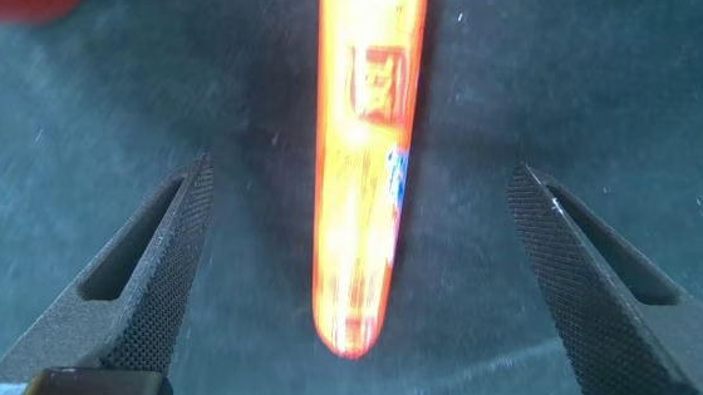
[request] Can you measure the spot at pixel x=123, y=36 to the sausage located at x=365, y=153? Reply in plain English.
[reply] roughly 8.1 cm
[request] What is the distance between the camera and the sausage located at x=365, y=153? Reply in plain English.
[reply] About 11.5 cm.
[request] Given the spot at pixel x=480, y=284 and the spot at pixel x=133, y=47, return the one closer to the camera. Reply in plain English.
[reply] I'd say the spot at pixel x=133, y=47.
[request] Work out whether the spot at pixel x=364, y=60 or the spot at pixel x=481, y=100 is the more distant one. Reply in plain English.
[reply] The spot at pixel x=481, y=100 lies farther out.
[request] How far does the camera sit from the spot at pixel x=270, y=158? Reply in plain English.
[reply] Close to 13.9 cm.
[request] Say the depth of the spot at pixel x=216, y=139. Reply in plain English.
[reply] Close to 13.5 cm.
